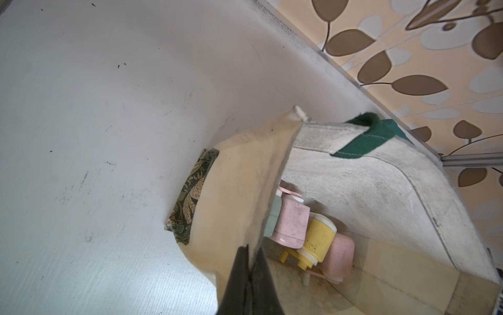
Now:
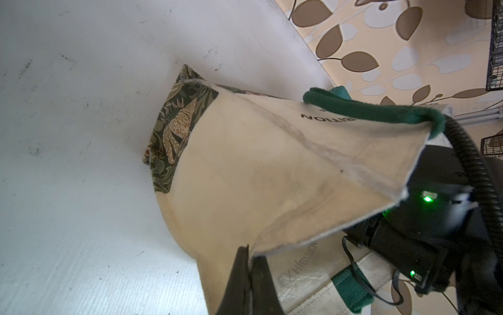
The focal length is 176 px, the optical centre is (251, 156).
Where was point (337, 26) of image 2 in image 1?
[383, 52]
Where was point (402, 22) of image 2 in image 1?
[483, 40]
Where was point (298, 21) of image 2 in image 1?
[333, 51]
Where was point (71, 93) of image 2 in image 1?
[112, 190]
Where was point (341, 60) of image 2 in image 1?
[392, 84]
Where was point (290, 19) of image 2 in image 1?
[324, 50]
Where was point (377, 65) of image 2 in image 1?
[446, 88]
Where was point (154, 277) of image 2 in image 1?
out of view
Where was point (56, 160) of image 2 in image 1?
[102, 244]
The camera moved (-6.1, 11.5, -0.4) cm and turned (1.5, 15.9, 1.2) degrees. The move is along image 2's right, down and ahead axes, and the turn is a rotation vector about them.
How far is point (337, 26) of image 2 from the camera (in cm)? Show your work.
In image 1: (383, 52)
Lens distortion: small, but non-square pixels can throw off triangulation
Depth by eye ≈ 48.0 cm
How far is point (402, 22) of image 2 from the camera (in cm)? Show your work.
In image 1: (483, 40)
Lens distortion: small, but non-square pixels can throw off triangulation
Depth by eye ≈ 43.8 cm
